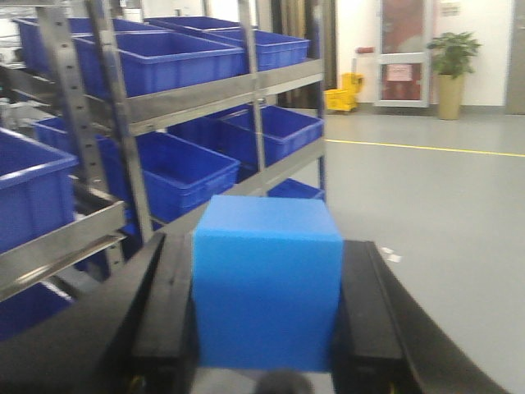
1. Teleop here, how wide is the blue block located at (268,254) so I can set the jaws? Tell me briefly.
Roughly 3.3cm.
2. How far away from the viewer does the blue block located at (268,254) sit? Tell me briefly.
8.9cm, roughly.
